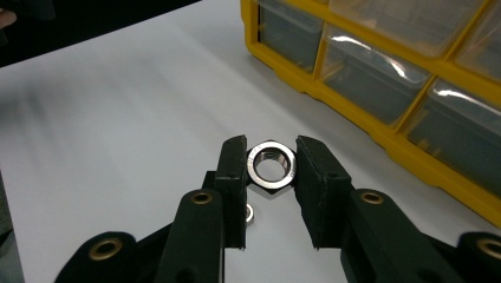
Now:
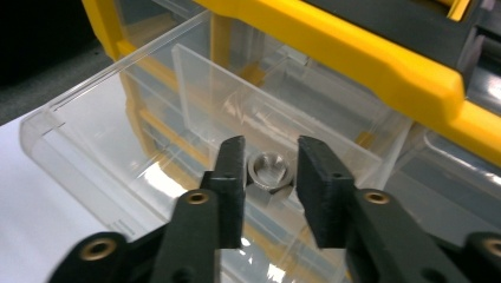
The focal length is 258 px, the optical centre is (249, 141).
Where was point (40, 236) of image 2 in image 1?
[153, 97]
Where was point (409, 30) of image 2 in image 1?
out of view
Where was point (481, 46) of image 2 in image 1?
out of view
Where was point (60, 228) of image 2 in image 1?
[169, 93]
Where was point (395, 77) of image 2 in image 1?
out of view
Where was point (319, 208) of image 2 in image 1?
on the gripper
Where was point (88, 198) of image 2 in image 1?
[193, 75]
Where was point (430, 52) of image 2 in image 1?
out of view
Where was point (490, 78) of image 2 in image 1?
out of view
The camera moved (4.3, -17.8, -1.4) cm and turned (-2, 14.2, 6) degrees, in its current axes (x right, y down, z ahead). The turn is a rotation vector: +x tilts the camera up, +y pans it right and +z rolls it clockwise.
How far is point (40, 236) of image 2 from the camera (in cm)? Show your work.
In image 1: (153, 97)
Lens distortion: small
With the camera's turn undone = (153, 97) rotated by (2, -14.2, -6) degrees = (65, 96)
Shift in y = 96 - 236 = -140 px
Pixels from centre = 96 - 141 = -45 px
Depth = (focal length × move down - pixels from centre × move ahead) / shift = (258 × (-17.8) - (-45) × (-1.4)) / (-140) = (-4592.4 - 63) / (-140) = -4655.4 / (-140) = 33.3 cm
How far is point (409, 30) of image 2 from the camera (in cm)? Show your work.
In image 1: out of view, so can't triangulate
Estimated depth ≈ 11.8 cm
